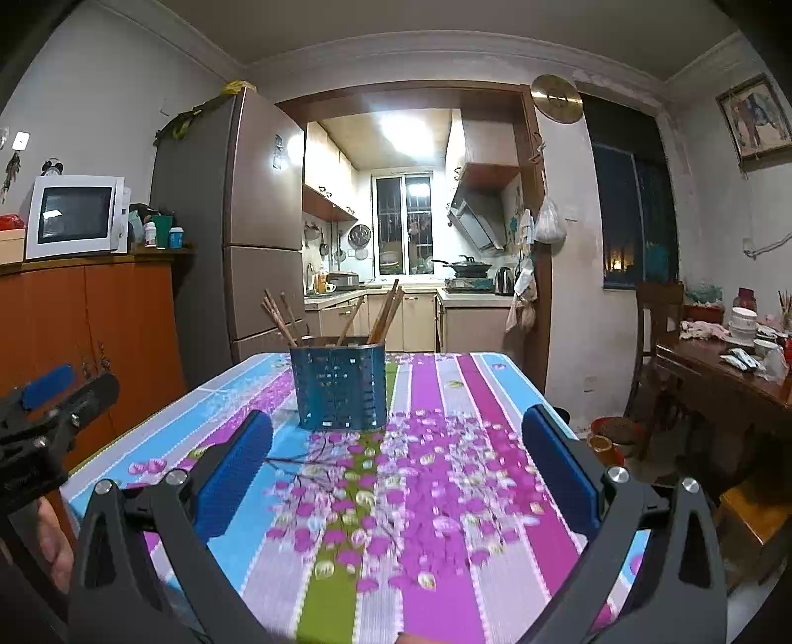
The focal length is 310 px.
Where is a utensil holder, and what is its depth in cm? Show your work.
Position in the image: (339, 383)
Opposite edges: (294, 383), (385, 383)
Apparent size = 385 - 294 = 91 px
Real size ≈ 14.2 cm
Depth = focal length · real size / apparent size = 310 · 14.2 / 91 = 48.4 cm
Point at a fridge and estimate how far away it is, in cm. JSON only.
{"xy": [229, 182], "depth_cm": 91.2}
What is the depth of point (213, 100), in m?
0.870
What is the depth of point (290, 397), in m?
0.590
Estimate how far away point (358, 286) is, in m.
3.425
